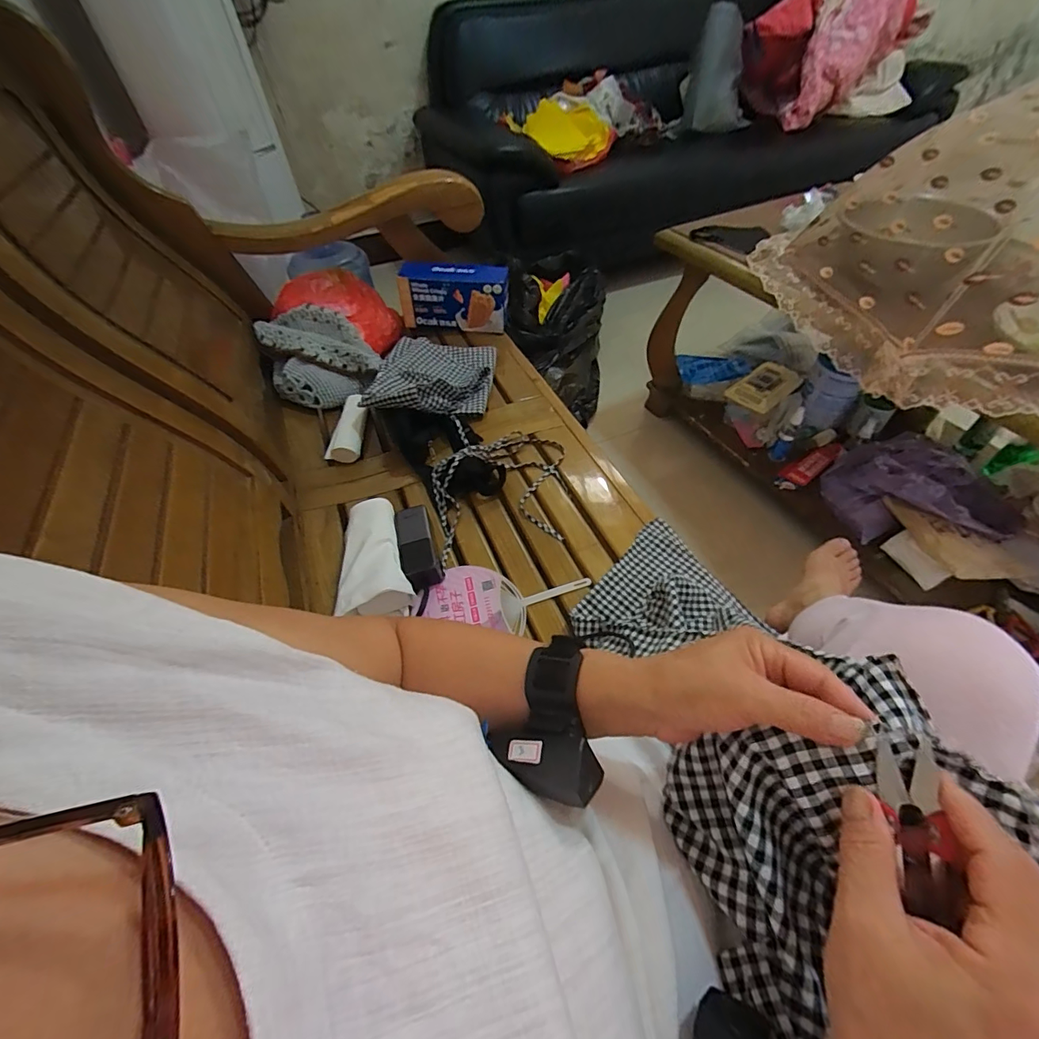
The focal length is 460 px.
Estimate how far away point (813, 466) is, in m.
1.05
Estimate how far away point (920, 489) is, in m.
0.88
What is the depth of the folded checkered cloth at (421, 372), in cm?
96.8
